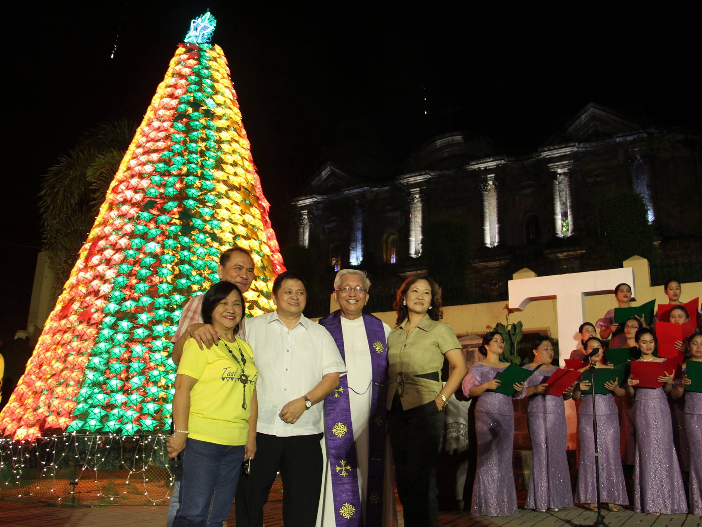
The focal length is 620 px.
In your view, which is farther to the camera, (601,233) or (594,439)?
(601,233)

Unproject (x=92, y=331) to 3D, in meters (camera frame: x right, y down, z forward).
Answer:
(-2.57, 0.68, 6.19)

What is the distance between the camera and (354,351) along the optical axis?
13.5 feet

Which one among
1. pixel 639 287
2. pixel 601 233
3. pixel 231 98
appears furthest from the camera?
pixel 601 233

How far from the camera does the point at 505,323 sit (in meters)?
12.5

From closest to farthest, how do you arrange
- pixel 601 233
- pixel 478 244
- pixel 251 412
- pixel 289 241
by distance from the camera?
pixel 251 412
pixel 601 233
pixel 478 244
pixel 289 241

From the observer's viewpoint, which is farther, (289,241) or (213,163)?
(289,241)

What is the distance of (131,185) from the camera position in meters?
6.78

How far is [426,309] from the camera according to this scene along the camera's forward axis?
13.6 ft

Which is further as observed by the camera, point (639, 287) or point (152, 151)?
point (639, 287)

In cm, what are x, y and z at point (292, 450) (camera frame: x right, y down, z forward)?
(-33, 105, 350)

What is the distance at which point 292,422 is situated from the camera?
11.3 feet

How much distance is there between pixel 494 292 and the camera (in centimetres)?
1591

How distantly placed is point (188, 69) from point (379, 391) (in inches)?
198

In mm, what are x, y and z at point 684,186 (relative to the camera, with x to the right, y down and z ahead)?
(13501, -3104, 25081)

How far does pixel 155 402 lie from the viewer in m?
6.05

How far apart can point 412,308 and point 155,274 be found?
10.7ft

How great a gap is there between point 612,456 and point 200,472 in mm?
4211

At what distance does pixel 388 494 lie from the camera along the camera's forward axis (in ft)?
13.2

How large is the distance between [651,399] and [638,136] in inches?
916

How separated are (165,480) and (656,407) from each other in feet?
15.6

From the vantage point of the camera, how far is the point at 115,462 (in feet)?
19.1

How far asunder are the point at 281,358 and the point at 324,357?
0.25 metres
